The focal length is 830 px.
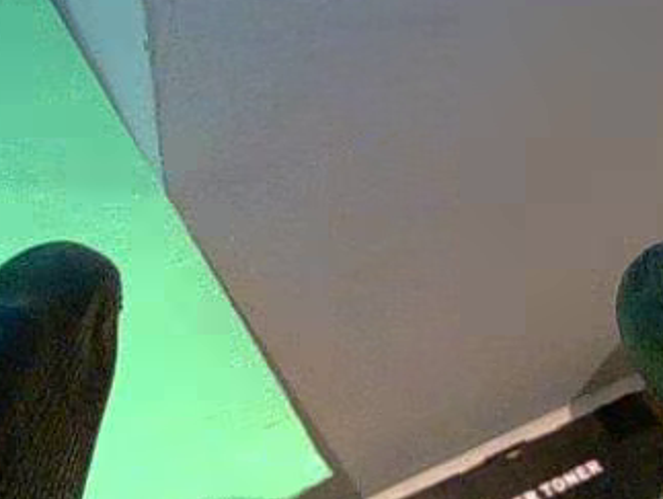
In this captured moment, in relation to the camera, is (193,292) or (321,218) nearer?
(193,292)

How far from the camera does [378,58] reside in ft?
1.107

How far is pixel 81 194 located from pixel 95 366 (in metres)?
0.257

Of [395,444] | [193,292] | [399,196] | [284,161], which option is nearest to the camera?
[193,292]

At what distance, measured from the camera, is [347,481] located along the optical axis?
690 millimetres

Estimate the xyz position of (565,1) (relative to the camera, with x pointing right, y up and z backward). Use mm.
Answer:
(103, 110, -366)

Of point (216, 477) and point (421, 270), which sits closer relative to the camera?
point (216, 477)

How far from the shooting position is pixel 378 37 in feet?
1.081

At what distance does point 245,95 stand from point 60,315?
248 millimetres

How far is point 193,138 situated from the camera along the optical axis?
323 millimetres

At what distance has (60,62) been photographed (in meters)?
0.388

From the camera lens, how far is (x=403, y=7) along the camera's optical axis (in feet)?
1.059

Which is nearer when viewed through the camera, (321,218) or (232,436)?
(232,436)

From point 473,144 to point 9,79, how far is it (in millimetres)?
223

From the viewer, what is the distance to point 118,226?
0.324 metres

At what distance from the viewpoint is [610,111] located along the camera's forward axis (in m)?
0.453

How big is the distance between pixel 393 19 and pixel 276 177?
3.34 inches

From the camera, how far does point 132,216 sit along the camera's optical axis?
0.328 metres

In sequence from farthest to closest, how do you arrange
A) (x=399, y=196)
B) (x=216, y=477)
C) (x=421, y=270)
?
(x=421, y=270) > (x=399, y=196) > (x=216, y=477)

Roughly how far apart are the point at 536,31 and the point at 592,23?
34 mm

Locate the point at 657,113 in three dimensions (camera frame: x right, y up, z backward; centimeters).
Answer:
(18.9, 7.9, -48.2)

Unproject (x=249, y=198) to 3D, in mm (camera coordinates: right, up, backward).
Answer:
(-37, 22, -364)

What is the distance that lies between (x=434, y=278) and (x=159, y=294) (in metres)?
0.226
